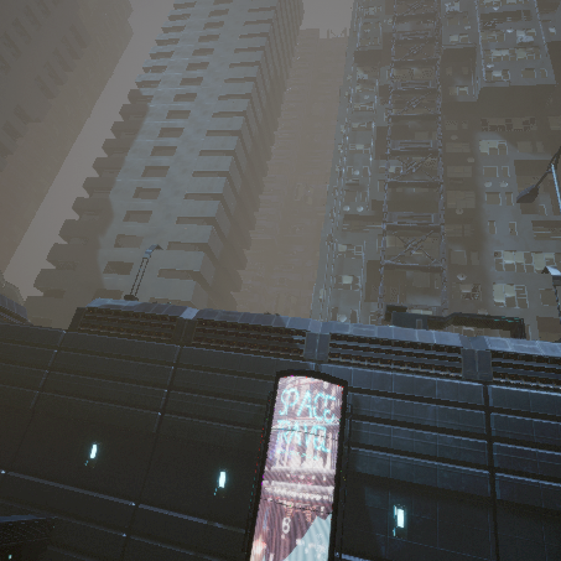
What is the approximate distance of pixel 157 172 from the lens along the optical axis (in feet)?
142

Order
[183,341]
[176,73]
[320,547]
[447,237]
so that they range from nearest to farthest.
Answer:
1. [320,547]
2. [183,341]
3. [447,237]
4. [176,73]

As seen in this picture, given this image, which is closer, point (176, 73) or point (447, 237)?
point (447, 237)

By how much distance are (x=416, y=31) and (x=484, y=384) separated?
41.6m

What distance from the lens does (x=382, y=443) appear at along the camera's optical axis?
14.3m

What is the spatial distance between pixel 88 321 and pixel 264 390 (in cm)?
952

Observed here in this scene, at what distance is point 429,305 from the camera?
29525mm

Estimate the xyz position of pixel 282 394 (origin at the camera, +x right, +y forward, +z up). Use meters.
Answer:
(0.06, 15.60, -4.39)

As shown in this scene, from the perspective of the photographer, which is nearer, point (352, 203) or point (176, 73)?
point (352, 203)

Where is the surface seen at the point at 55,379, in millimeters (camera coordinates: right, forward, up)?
(-10056, 17434, -4386)

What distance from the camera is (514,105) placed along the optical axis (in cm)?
3763

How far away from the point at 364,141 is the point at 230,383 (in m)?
31.5

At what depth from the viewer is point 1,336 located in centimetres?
1894

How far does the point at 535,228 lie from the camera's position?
110 ft

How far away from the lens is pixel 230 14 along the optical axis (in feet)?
179

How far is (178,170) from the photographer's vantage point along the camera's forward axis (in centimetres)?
4210

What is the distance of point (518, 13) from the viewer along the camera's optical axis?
4062 centimetres

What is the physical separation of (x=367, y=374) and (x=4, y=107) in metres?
56.4

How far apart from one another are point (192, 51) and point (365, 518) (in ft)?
186

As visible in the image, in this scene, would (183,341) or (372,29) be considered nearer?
(183,341)

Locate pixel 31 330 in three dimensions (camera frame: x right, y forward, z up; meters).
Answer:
(-12.08, 18.83, -2.38)

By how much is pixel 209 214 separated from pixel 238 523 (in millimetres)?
29115

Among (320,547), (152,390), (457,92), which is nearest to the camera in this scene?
(320,547)
